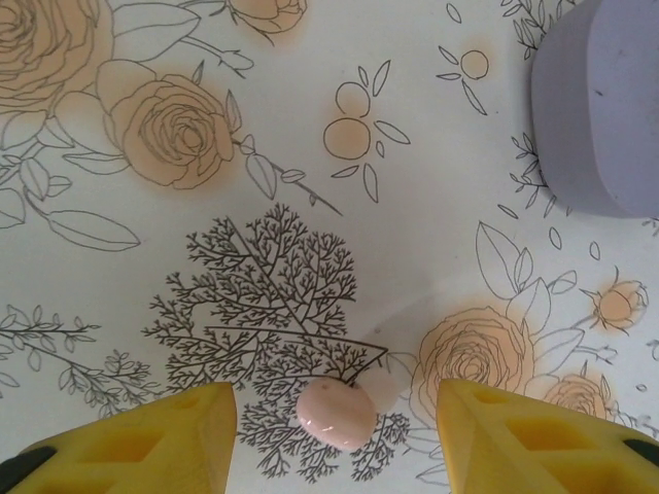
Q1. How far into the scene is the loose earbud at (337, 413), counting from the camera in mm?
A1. 103

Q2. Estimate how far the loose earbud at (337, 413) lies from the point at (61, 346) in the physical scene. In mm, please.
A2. 70

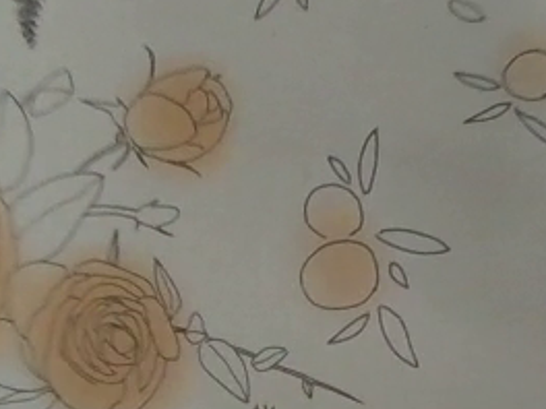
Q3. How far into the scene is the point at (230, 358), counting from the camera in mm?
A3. 131

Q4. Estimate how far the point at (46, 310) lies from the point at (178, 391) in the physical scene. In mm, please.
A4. 29

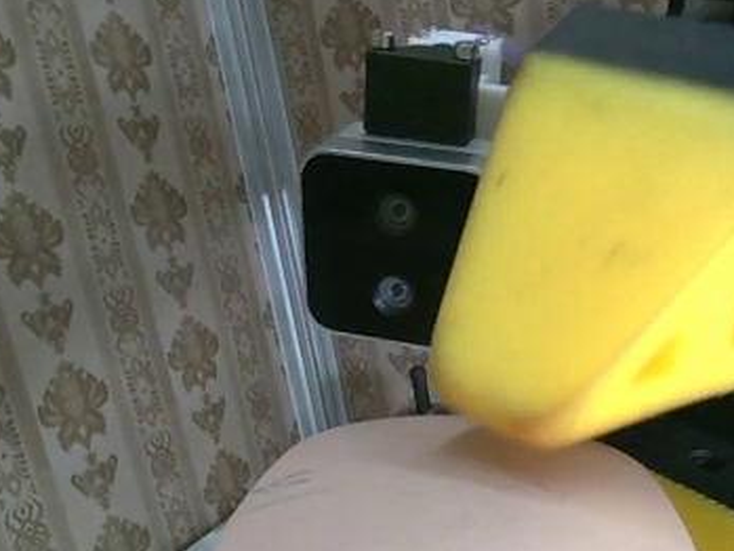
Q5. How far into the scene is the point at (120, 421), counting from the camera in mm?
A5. 711

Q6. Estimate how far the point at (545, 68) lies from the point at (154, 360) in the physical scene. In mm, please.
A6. 710

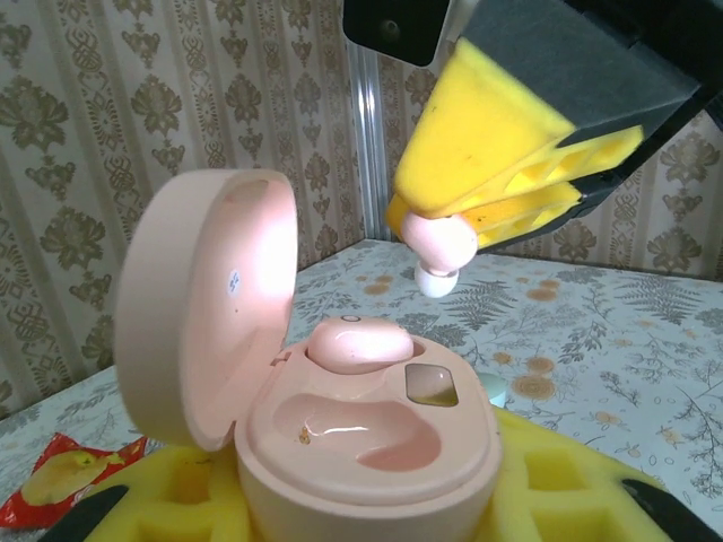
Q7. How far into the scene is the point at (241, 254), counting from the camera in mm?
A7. 79

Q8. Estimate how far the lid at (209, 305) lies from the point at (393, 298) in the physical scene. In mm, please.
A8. 584

